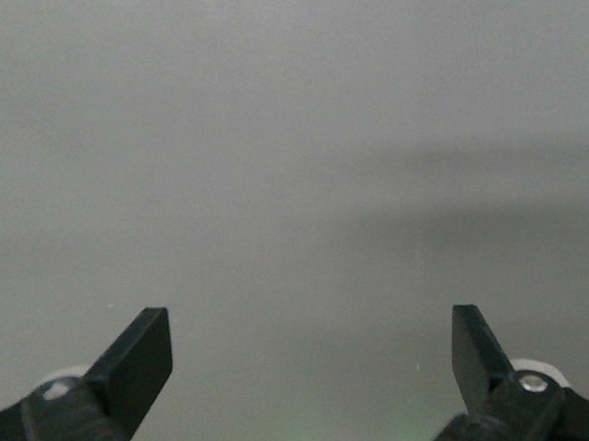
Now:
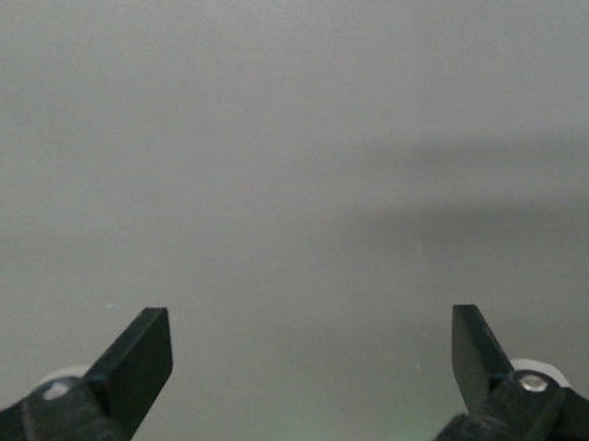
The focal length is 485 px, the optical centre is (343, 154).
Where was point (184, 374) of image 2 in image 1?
[184, 374]
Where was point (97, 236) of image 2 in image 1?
[98, 236]
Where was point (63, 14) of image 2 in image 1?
[64, 16]
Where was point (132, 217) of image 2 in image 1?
[133, 218]
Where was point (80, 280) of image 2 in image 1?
[81, 281]
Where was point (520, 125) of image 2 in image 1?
[520, 126]
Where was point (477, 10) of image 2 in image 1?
[476, 12]
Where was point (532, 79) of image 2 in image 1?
[531, 80]
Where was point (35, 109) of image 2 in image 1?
[37, 110]
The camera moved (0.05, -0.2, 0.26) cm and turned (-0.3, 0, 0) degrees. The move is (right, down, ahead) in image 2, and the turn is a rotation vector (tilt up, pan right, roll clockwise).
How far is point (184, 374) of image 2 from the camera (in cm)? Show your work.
In image 1: (184, 374)
Lens distortion: small
Without the rotation = (184, 374) rotated by (0.3, 0, 0) degrees = (184, 371)
Parallax in y = 371 - 374 = -3 px, too small to triangulate
Depth by eye ~ 60.9 cm
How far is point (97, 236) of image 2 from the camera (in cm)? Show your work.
In image 1: (98, 236)
Lens distortion: small
Without the rotation = (98, 236) rotated by (0.3, 0, 0) degrees = (98, 233)
Parallax in y = 233 - 236 = -3 px, too small to triangulate
Depth by eye ~ 56.7 cm
